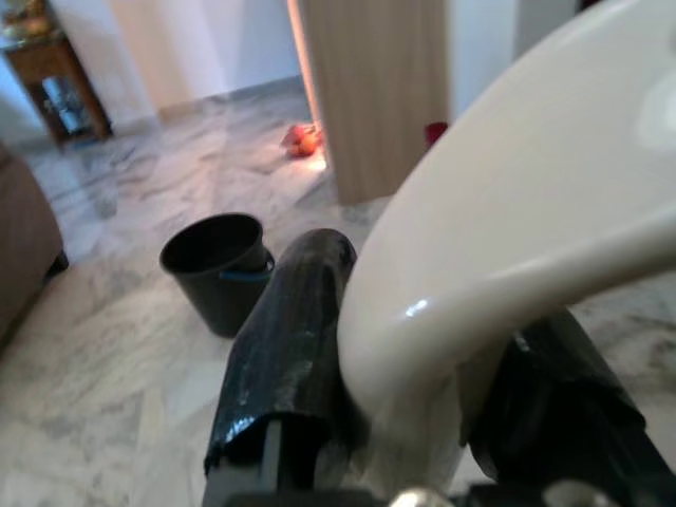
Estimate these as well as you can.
please estimate depth for pixel <507, 300> 0.061 metres
So how far is pixel <605, 118> from pixel <624, 25>? 0.014 metres
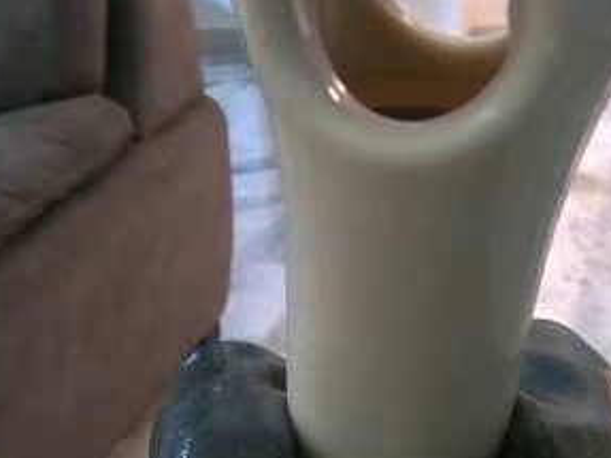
please estimate depth for pixel <352, 197> 0.064 metres
So how far is pixel <499, 397> from pixel <420, 69>? 0.028 metres
